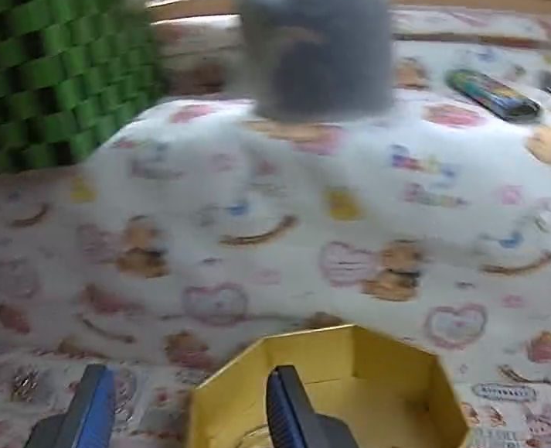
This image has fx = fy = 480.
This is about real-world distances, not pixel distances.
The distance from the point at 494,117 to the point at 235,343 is 7 in.
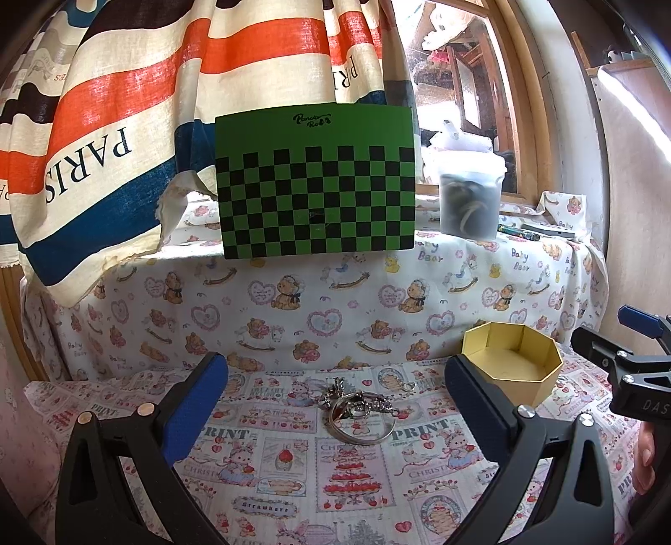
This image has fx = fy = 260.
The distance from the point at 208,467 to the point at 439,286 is 11 in.
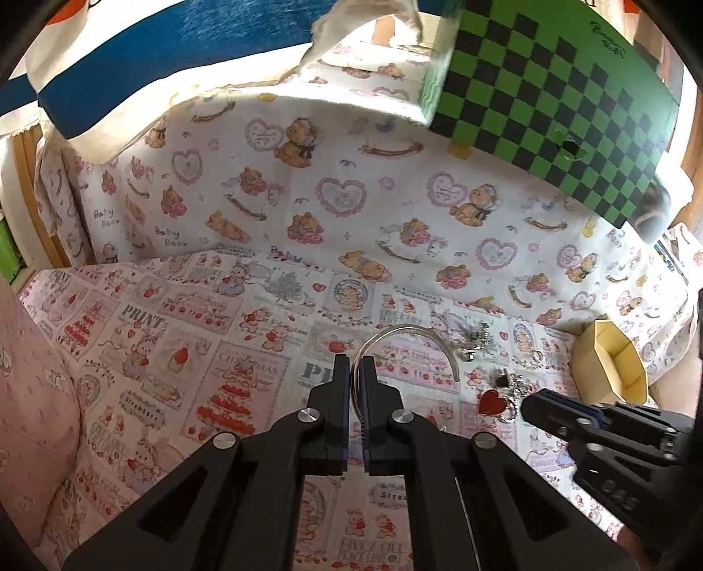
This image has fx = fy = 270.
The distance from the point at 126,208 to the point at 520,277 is 16 in.
